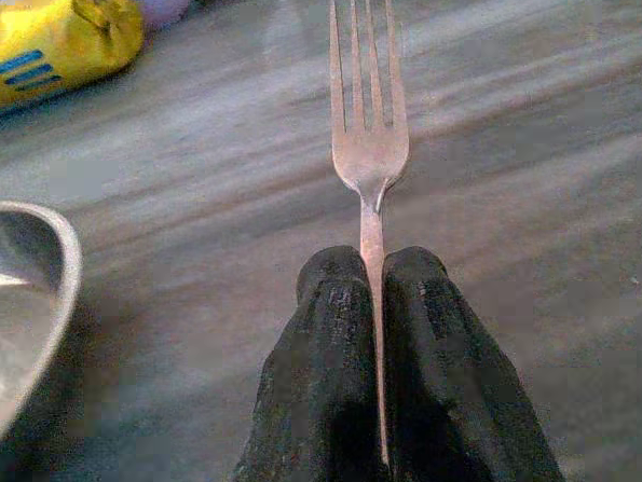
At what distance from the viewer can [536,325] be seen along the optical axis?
11.1cm

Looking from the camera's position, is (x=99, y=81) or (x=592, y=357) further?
(x=99, y=81)

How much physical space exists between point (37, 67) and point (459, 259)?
0.319m

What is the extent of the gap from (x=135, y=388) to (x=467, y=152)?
140 mm

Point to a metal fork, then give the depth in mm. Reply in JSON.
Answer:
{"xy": [367, 150], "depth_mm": 131}

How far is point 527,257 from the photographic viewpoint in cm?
12.6

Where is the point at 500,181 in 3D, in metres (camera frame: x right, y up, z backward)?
(0.063, 0.021, -0.151)

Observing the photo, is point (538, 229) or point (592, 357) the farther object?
point (538, 229)

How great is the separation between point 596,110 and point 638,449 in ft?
0.428

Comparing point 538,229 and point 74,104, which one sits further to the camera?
point 74,104

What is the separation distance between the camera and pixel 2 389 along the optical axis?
13.0 cm

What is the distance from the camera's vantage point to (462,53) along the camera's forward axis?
0.751 ft

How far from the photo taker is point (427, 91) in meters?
0.209

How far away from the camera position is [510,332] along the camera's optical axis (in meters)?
0.111

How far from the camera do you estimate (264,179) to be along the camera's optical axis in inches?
7.35

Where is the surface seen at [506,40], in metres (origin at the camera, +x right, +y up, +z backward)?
(0.098, 0.106, -0.228)

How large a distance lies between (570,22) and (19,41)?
338mm

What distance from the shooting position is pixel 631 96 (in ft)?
0.553
